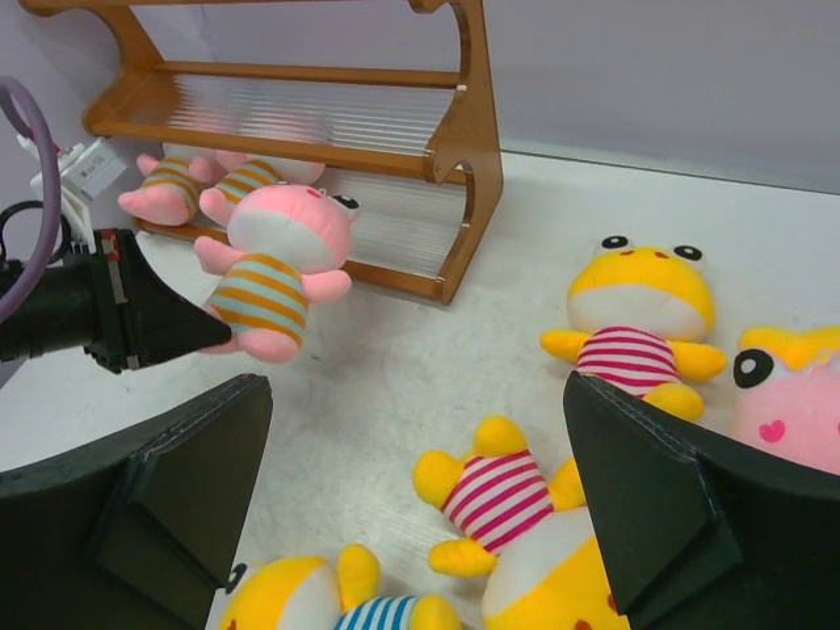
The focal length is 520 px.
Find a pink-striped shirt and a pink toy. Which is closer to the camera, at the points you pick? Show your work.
Pink-striped shirt: pixel (500, 498), depth ≈ 37.1 cm
Pink toy: pixel (290, 239), depth ≈ 43.7 cm
Comparison: 37.1 < 43.7
Closer: pink-striped shirt
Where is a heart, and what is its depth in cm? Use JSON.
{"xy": [771, 432], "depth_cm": 31.5}
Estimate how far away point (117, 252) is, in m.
0.342
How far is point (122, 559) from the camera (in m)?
0.077
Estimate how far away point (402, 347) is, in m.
0.545
